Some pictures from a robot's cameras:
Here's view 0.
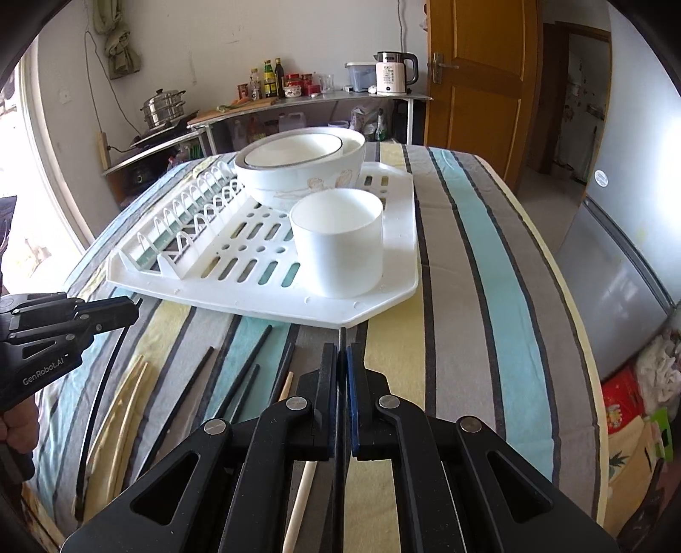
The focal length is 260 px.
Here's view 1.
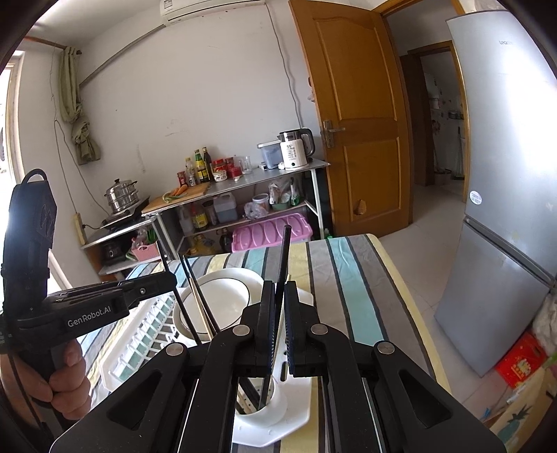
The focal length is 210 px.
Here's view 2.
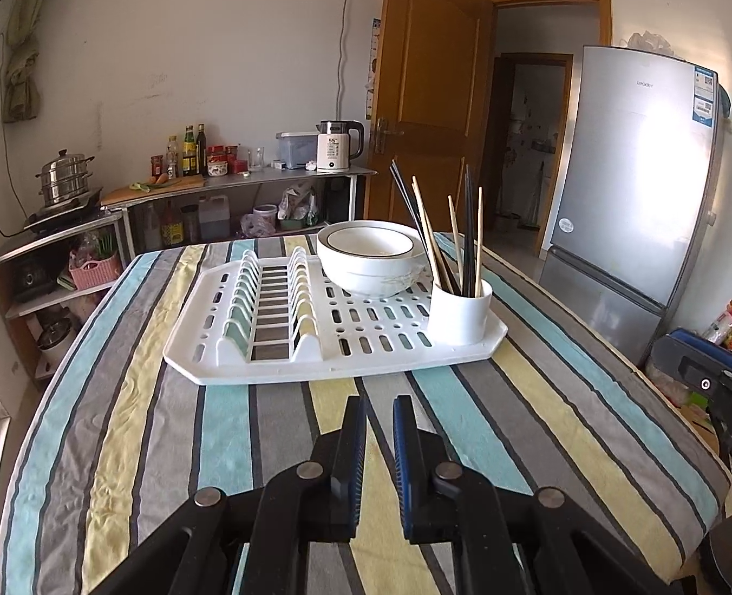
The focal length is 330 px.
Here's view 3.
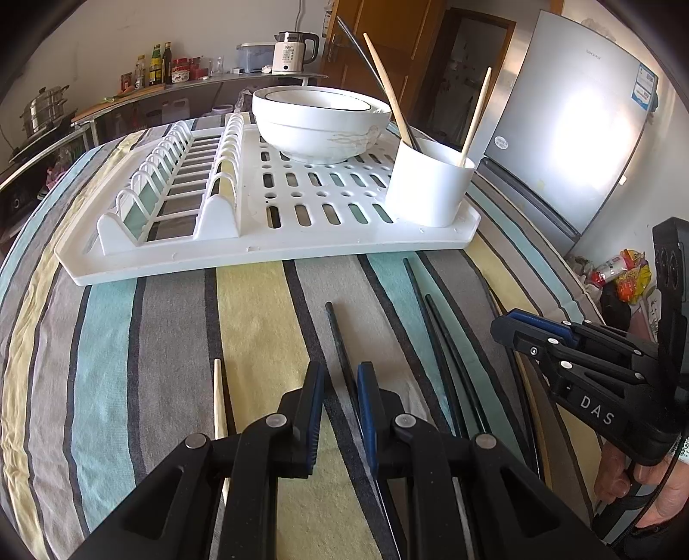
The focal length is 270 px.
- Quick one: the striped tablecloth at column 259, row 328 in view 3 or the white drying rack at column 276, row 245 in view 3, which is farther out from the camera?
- The white drying rack
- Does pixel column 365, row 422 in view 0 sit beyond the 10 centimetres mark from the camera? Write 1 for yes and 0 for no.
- 0
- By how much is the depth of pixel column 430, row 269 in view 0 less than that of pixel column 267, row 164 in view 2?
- 139.4 centimetres
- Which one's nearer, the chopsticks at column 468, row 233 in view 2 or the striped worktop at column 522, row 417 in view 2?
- The striped worktop
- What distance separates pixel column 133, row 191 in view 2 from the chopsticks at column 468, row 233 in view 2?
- About 131.5 centimetres
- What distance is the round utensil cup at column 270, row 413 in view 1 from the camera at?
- About 16.7 centimetres
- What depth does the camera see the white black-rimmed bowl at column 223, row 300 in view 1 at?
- About 33.9 centimetres
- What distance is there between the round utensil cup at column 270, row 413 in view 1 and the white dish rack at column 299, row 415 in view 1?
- About 4.2 centimetres
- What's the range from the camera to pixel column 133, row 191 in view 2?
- About 106.1 centimetres
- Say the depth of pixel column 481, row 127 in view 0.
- About 117.8 centimetres
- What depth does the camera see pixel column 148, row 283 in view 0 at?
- About 23.1 centimetres
